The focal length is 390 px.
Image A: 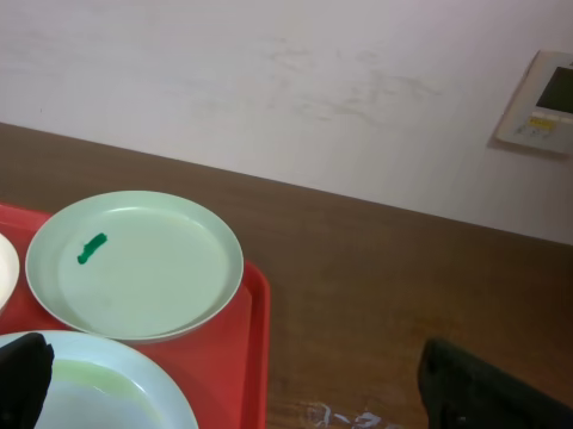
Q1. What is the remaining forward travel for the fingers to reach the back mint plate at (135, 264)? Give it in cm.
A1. 23.7

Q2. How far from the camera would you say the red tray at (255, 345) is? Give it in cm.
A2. 30.7

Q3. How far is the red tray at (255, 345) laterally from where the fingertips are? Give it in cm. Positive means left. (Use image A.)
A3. -1.6

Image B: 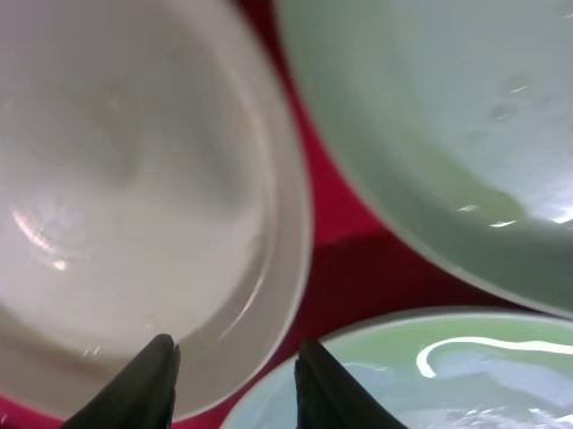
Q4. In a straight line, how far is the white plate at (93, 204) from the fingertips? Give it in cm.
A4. 8.5

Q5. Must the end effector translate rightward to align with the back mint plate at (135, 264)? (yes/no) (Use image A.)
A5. No

